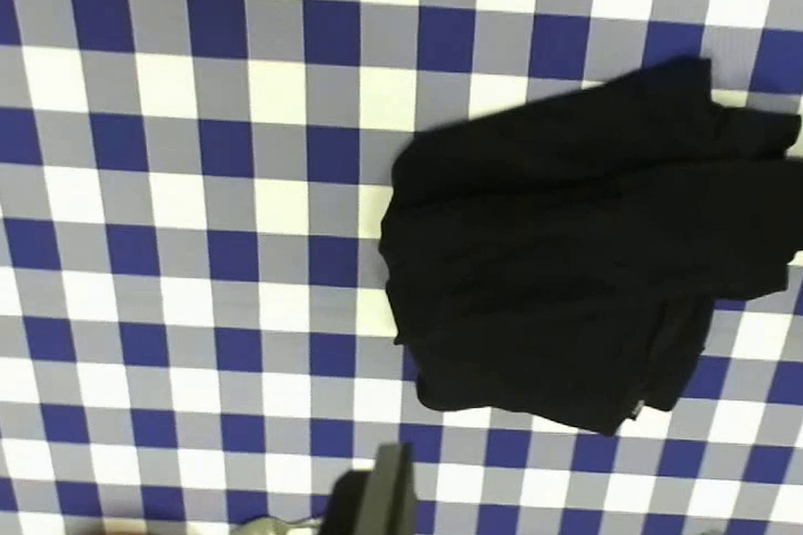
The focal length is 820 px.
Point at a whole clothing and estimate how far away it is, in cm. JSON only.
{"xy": [578, 259], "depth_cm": 64.8}
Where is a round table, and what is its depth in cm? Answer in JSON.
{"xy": [135, 202], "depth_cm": 66.2}
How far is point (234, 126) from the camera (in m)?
0.630
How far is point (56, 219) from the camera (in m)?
0.670
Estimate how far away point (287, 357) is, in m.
0.735
